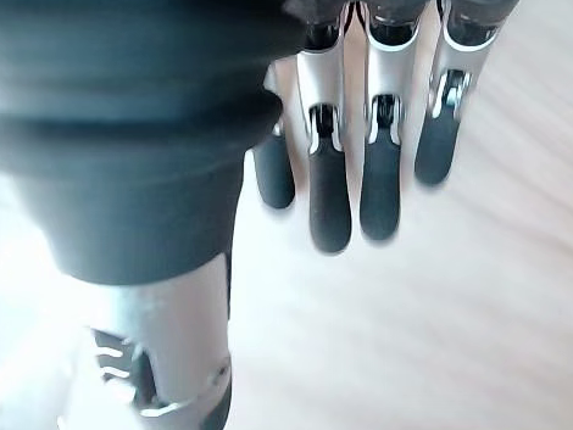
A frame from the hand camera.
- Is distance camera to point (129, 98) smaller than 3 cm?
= No.
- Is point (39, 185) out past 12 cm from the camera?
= No.
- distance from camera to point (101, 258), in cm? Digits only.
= 6.5
